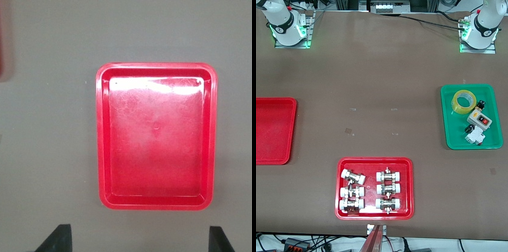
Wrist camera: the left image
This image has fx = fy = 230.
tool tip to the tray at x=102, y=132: 38.9 centimetres.
